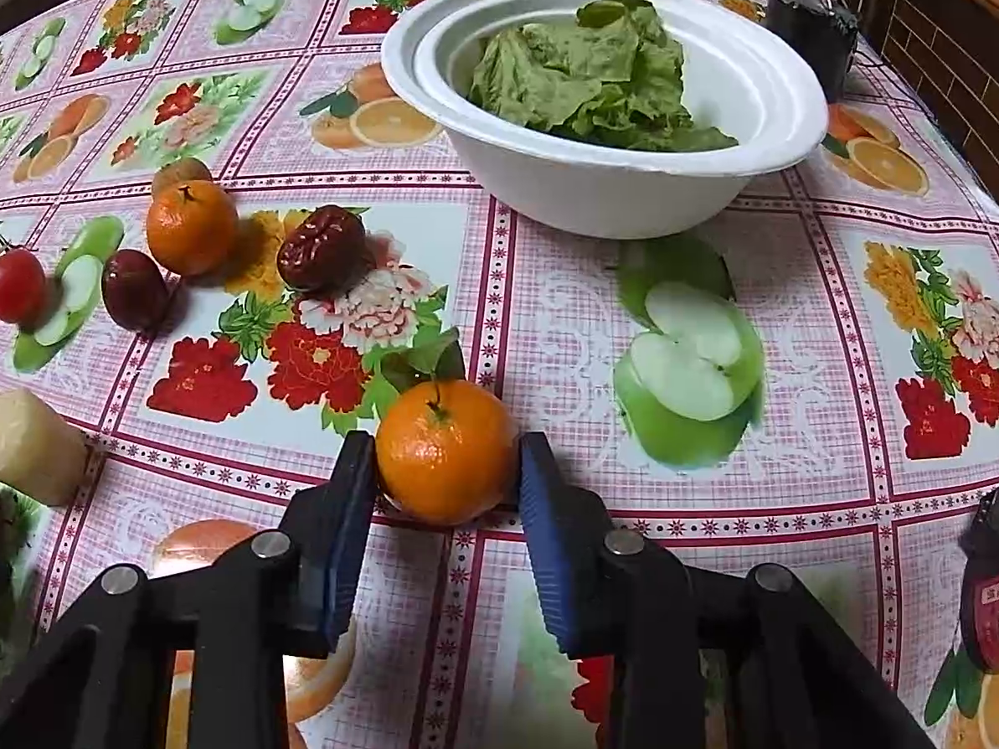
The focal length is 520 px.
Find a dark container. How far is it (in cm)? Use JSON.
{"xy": [811, 32], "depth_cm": 18.9}
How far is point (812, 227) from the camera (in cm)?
16.1
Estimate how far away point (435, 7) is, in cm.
17.2
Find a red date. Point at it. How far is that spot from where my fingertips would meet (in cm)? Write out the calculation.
Where the fingertips would meet: at (447, 456), depth ≈ 12.9 cm
Red date: at (321, 247), depth ≈ 16.0 cm
Forward = object depth - fingertip depth = 16.0 - 12.9 = 3.1 cm
Right of the fingertips ≈ -4.0 cm
Down from the fingertips ≈ -5.8 cm
Total distance = √(forward² + right² + down²) = √(3.1² + (-4.0)² + (-5.8)²) = 7.7 cm
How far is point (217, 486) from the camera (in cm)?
13.1
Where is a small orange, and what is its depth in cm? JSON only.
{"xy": [446, 451], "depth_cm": 10.6}
